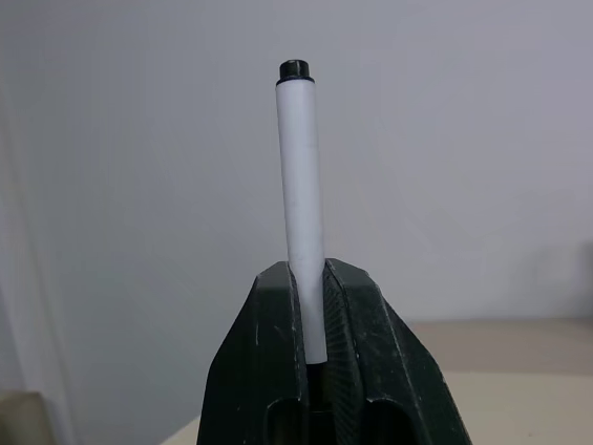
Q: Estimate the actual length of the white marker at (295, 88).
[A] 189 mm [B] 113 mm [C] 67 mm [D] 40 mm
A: C
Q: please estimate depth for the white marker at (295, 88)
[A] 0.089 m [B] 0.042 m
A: A
